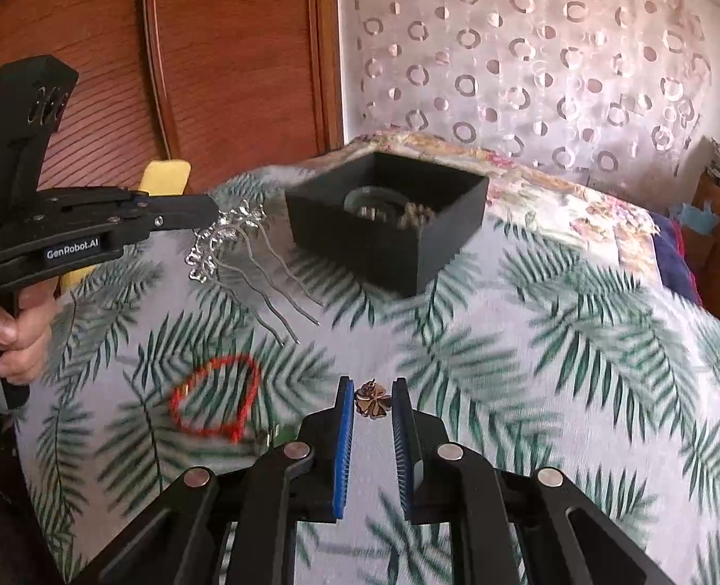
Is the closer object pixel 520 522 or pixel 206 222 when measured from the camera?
pixel 520 522

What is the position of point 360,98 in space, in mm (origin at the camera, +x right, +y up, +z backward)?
(-7, 1390, -2039)

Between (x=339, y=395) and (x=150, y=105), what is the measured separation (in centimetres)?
98.5

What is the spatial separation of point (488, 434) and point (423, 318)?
9.1 cm

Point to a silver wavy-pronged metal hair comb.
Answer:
[227, 234]

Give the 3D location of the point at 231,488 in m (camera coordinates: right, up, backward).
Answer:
(-0.033, -0.049, -0.067)

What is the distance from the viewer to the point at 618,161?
53.51 inches

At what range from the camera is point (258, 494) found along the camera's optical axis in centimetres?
5.9

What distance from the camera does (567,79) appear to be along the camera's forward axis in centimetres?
126.3

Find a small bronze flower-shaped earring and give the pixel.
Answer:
[372, 400]

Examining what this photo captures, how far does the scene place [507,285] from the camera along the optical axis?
0.235 meters

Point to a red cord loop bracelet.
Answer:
(215,401)

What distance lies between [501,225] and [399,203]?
0.106 meters

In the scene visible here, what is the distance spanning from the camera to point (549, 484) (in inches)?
2.25

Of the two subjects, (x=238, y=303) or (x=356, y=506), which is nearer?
(x=356, y=506)

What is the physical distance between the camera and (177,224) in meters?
0.158

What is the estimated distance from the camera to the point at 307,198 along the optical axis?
237 mm

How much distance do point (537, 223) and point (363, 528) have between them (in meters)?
0.952

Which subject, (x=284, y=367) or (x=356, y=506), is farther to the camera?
(x=284, y=367)

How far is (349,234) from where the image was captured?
0.230m
